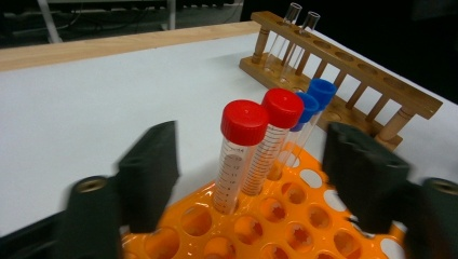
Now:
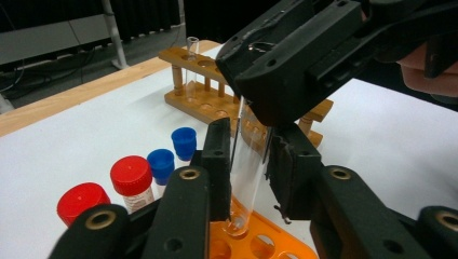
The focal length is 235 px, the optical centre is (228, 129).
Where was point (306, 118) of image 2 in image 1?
[405, 110]
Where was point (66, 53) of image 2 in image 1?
[120, 7]
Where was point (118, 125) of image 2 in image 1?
[193, 76]
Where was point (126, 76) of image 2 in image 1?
[197, 34]
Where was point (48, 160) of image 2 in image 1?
[127, 91]
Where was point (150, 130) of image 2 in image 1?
[224, 89]
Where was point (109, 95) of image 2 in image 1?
[184, 47]
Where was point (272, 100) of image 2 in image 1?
moved
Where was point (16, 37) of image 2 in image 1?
out of view
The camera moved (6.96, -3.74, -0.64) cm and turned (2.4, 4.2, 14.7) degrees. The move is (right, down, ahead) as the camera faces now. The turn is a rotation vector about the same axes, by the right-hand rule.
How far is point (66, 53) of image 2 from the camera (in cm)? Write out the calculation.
Same point in image 1: (120, 7)
Lens distortion: small
Without the rotation = (120, 7) rotated by (-2.4, -4.2, -14.7) degrees = (73, 48)
Disparity in x = 73 − 66 = 7 px, too small to triangulate
Depth ≈ 186.9 cm
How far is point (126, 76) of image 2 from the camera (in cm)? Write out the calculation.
Same point in image 1: (197, 34)
Lens distortion: small
Without the rotation = (197, 34) rotated by (-2.4, -4.2, -14.7) degrees = (158, 57)
Disparity in x = 158 − 126 = 32 px
Pixels from centre = 158 − 228 = -70 px
Depth = (focal length × move right − pixels from centre × move ahead) / disparity = (235 × 6.96 − (-70) × (-0.64)) / 32 = (1635.6 − 44.8) / 32 = 1590.8 / 32 = 49.7 cm
